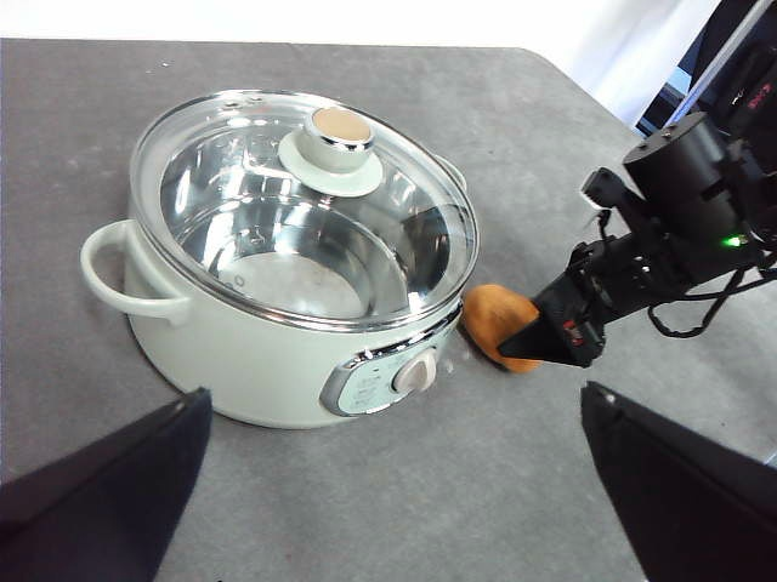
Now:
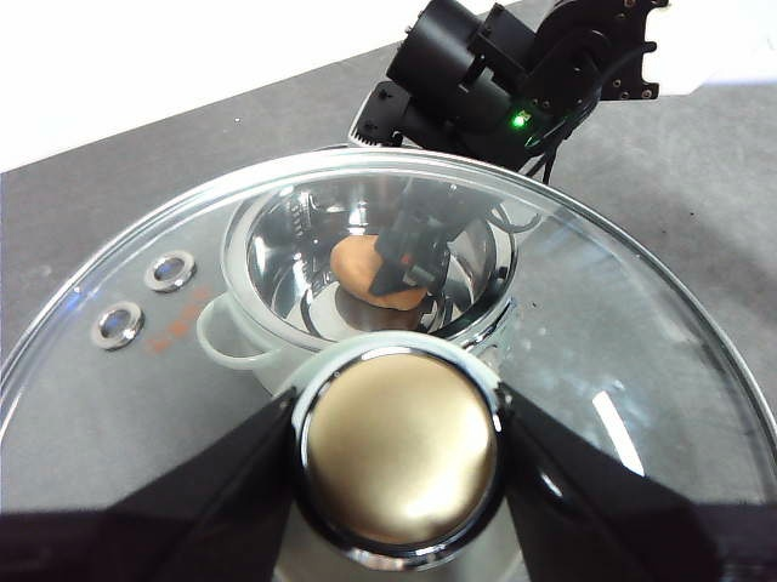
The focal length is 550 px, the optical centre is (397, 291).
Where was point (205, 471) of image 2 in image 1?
on the gripper
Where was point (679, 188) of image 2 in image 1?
hidden
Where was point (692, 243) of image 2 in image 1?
hidden
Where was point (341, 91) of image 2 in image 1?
[288, 71]
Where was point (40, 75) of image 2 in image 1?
out of view
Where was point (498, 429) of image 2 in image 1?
moved
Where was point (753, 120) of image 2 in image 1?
hidden
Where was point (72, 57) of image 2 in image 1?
out of view
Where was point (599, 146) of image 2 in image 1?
[533, 193]
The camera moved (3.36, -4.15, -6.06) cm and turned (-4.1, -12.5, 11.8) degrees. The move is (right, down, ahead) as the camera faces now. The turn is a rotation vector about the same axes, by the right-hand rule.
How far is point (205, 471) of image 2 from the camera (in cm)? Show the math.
Same point in image 1: it moves with the camera, so can't triangulate
Estimated depth ≈ 8.9 cm
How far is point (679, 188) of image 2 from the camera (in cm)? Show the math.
Same point in image 1: hidden, so can't triangulate
Estimated depth ≈ 69.1 cm
